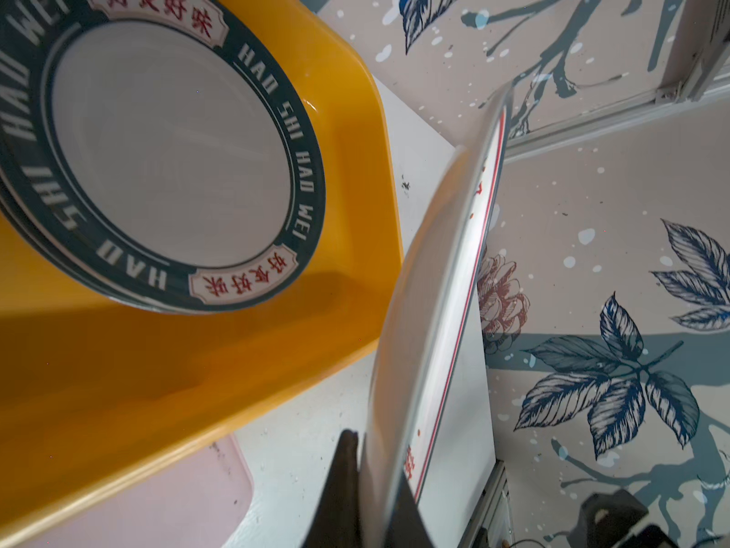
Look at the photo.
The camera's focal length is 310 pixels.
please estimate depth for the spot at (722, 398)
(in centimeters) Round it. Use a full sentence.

From where the picture was taken, the spot at (722, 398) is about 56 cm away.

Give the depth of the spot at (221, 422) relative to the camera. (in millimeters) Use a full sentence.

The camera sees the spot at (221, 422) at a depth of 146 mm.

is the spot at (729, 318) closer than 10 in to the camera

No

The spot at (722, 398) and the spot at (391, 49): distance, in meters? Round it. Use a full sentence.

The Euclidean distance from the spot at (722, 398) to the spot at (391, 49) measures 0.80 m.

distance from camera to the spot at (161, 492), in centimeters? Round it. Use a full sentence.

The camera is separated from the spot at (161, 492) by 16 cm.

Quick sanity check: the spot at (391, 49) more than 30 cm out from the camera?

Yes

